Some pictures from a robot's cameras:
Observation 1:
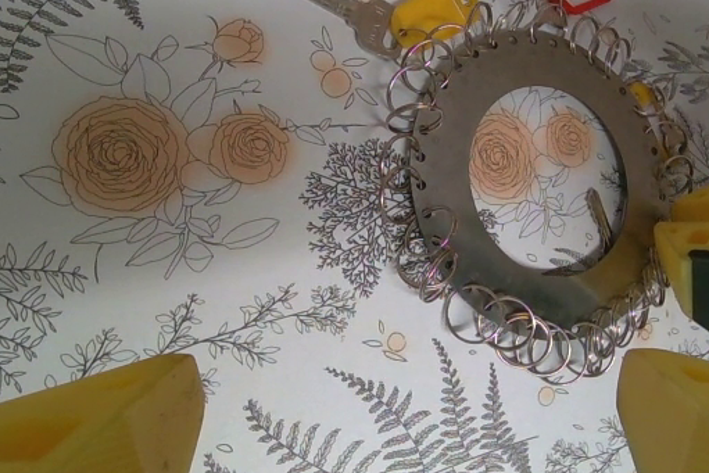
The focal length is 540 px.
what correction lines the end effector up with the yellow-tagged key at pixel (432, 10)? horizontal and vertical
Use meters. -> right: 0.011 meters, up: 0.035 meters
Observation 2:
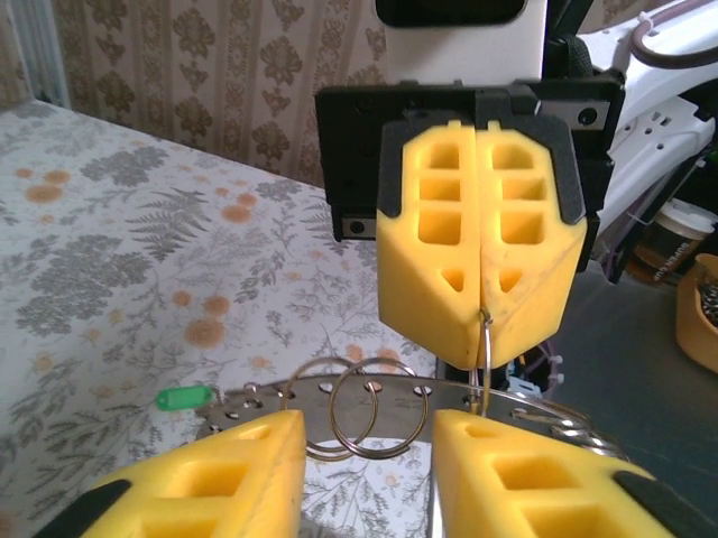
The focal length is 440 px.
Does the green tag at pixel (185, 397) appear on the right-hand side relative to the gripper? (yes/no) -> no
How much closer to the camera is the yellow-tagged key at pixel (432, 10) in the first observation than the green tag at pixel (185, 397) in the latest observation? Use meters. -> 0.165 meters
